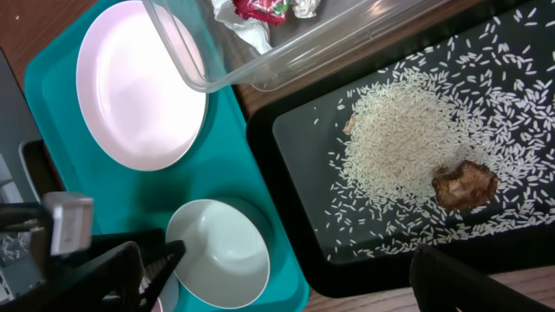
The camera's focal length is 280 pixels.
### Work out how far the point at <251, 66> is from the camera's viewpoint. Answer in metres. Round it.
0.18 m.

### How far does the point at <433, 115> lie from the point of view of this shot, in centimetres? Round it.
23 cm.

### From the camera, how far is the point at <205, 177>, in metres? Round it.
0.33 m.

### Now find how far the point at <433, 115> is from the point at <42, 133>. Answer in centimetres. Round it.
49 cm.

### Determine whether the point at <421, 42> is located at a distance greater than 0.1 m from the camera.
Yes.

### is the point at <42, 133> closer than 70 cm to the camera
Yes.

